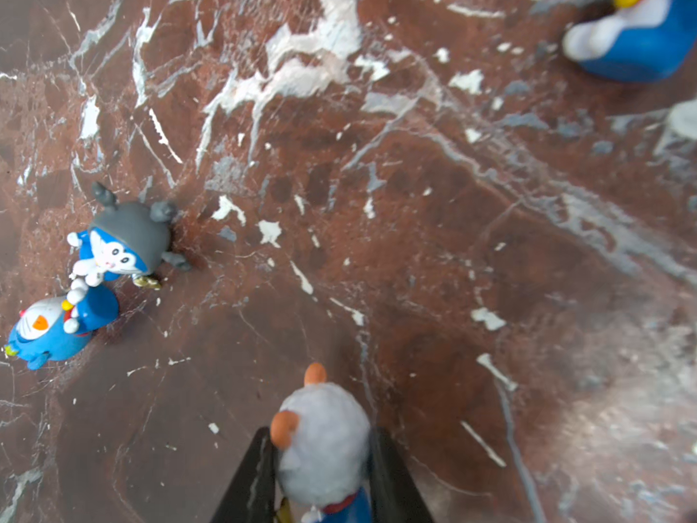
**Question:** What's the camera depth reading for the blue-headed toy at (60, 324) (meters)?
**Answer:** 0.141

**Question:** What depth would a depth sensor at the camera report for the grey-headed toy at (131, 238) (meters)?
**Answer:** 0.121

**Question:** What's the distance to the spot at pixel (225, 170) from the camera position (meters)?
**Answer:** 0.134

**Question:** Estimate the distance between the camera and the spot at pixel (118, 24). In meters, please.
**Answer:** 0.154

**Question:** Quick check: how far is the spot at pixel (654, 262) from the spot at pixel (173, 82) (meters)?
**Answer:** 0.182

**Question:** Need depth of the spot at pixel (173, 82) from the camera. In meters, please.
**Answer:** 0.143

